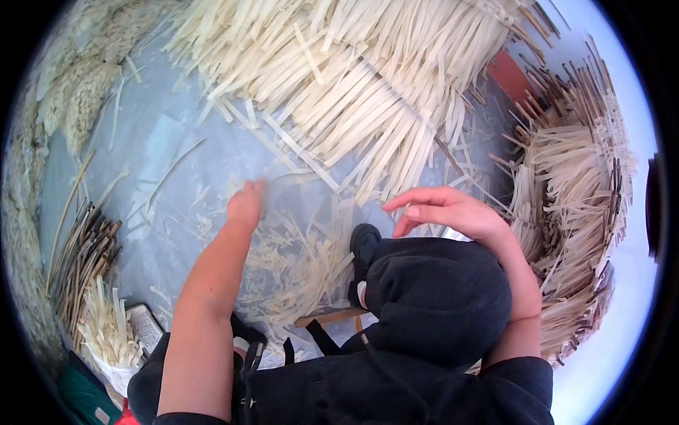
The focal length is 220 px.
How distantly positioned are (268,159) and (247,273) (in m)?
0.315

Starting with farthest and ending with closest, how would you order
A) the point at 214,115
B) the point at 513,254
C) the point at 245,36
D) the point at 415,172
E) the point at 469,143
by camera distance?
1. the point at 469,143
2. the point at 415,172
3. the point at 214,115
4. the point at 245,36
5. the point at 513,254

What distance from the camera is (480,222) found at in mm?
222

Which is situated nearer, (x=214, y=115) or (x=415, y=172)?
(x=214, y=115)

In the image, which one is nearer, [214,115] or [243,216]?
[243,216]

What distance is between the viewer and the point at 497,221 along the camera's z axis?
22.1 centimetres

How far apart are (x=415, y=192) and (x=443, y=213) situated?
51 millimetres

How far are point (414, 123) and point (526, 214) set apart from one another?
0.535 meters

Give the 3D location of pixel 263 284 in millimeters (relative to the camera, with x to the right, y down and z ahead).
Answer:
(-193, 212, 566)

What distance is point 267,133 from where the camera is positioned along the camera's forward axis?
0.531 meters

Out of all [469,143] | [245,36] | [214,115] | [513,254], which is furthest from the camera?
[469,143]

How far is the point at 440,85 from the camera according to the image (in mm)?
533

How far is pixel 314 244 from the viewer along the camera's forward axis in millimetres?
583

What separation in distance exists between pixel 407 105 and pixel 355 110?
0.508 ft

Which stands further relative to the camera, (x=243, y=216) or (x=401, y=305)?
(x=243, y=216)

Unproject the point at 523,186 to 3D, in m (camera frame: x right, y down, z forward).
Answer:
(0.667, -0.079, 0.537)

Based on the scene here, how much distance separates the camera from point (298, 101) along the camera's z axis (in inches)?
19.91

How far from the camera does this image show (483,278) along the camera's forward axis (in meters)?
0.180

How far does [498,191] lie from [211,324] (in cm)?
103.4

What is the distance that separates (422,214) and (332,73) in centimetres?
43.8

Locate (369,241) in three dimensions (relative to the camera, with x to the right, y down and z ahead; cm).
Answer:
(9.7, 8.7, 56.4)

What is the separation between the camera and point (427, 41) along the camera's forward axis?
44.7cm

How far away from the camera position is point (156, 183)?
18.32 inches
